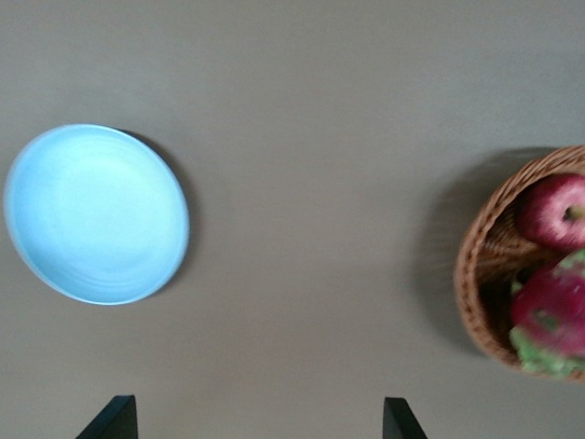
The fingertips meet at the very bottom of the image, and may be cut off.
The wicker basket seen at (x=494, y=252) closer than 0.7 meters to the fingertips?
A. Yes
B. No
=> A
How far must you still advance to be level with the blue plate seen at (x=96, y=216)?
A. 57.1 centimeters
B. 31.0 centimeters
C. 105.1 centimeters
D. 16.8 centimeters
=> B
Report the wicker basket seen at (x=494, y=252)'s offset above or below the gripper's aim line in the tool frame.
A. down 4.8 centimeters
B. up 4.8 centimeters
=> B
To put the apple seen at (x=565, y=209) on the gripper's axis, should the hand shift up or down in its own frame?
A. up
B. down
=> A
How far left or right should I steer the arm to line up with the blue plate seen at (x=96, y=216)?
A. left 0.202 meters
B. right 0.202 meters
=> A
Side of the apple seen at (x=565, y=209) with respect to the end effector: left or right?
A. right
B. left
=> A
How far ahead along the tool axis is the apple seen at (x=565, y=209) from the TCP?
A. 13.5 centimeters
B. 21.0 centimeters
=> B
